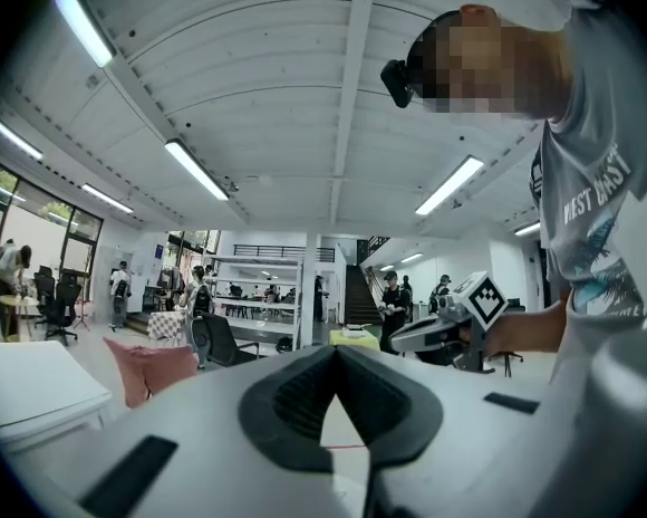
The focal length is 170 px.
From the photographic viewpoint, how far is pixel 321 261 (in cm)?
494.7

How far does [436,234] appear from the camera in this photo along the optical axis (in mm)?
3331

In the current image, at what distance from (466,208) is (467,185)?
0.670 m

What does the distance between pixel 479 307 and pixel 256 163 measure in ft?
7.740

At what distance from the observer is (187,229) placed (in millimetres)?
3421

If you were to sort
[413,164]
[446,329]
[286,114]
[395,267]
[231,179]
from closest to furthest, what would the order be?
[446,329], [286,114], [413,164], [231,179], [395,267]

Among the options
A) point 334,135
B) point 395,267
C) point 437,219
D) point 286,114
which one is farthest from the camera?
point 395,267

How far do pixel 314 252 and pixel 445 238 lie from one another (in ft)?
9.874

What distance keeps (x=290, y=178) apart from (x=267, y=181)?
350 millimetres

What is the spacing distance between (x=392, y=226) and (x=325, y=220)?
1417 millimetres

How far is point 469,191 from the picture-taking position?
181.1 centimetres

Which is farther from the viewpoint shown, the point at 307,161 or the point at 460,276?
the point at 460,276

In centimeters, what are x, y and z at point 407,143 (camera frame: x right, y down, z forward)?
(84.9, -120.6, 142.5)

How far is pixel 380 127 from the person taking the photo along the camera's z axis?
51.39 inches

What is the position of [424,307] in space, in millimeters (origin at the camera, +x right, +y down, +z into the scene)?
(2722, 1306, 3979)

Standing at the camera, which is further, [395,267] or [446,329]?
[395,267]

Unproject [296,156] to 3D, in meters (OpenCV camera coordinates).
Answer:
(-0.325, -1.184, 1.783)

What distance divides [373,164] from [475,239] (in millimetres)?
2865

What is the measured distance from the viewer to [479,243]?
8.714 ft

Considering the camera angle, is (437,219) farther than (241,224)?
No

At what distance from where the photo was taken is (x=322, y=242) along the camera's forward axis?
5066 millimetres

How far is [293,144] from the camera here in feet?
5.239

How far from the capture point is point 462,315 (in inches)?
6.19
